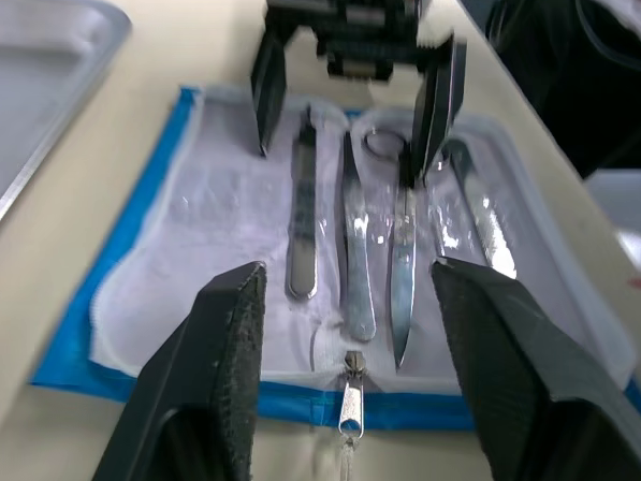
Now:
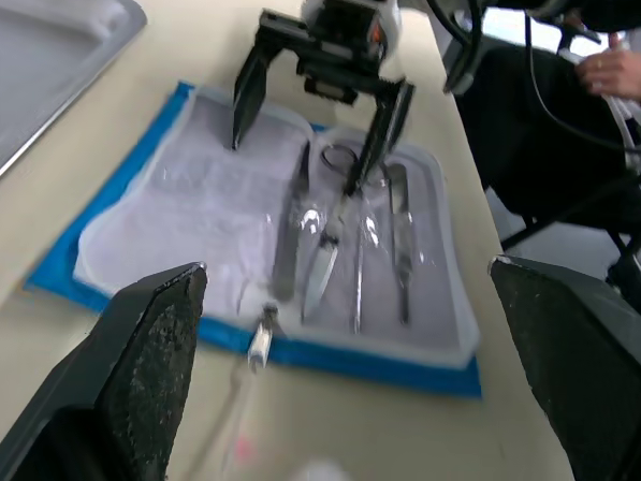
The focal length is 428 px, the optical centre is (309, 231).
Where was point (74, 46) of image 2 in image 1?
[55, 69]
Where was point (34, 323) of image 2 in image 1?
[52, 432]
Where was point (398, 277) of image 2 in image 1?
hidden
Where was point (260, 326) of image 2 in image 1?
[345, 381]
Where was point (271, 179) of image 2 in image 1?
[312, 184]
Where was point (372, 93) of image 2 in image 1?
[411, 63]
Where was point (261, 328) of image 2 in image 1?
[347, 382]
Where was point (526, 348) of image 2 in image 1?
on the gripper
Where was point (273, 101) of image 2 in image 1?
[295, 92]
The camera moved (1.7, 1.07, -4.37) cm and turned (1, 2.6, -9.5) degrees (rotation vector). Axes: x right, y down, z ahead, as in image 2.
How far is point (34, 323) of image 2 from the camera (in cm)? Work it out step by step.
Same point in image 1: (52, 432)
Lens distortion: small
Corrected for the turn = (52, 432) rotated by (-1, -2.6, 9.5) degrees = (-9, 399)
Parallax in y = 399 - 323 = 76 px
Pixels from centre = 399 - 231 = 168 px
Depth = (focal length * move down - pixels from centre * move ahead) / parallax = (428 * 1.07 - 168 * (-4.37)) / 76 = (457.96 - (-734.16)) / 76 = 1192.12 / 76 = 15.7 cm
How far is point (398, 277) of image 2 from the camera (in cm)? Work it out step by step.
Same point in image 1: hidden, so can't triangulate
Depth by eye: about 20.8 cm
